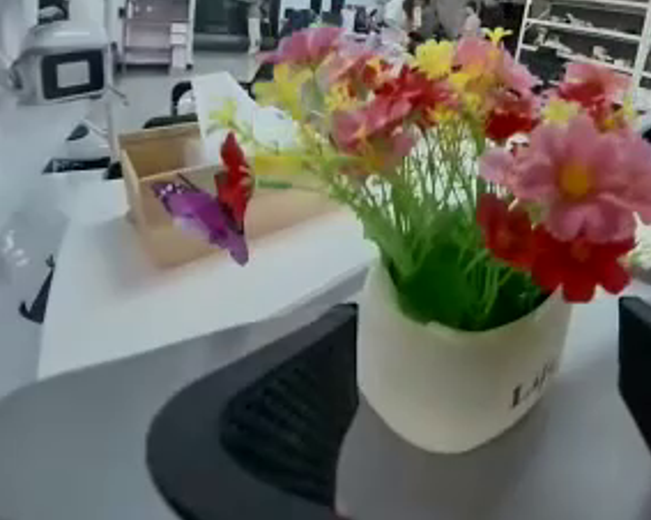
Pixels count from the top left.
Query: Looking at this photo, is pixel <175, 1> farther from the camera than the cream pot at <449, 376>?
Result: Yes.
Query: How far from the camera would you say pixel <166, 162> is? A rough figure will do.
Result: 375 mm.
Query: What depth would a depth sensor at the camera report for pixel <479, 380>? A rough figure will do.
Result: 158 mm.
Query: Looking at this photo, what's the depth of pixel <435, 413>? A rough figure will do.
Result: 179 mm.
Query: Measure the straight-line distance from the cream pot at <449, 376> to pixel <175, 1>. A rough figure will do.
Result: 5285 mm.
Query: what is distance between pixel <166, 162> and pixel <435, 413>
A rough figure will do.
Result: 341 mm.
